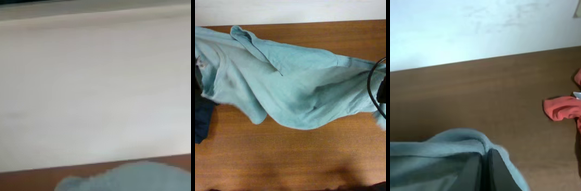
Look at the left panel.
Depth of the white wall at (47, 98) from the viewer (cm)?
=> 69.1 cm
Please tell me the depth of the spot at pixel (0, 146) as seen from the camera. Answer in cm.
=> 75.8 cm
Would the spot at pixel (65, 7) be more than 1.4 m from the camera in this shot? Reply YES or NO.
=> NO
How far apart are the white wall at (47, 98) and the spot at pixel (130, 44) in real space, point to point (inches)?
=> 7.6 in
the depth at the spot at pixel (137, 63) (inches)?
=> 26.3 in
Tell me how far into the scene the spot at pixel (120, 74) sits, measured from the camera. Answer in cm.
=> 67.7 cm
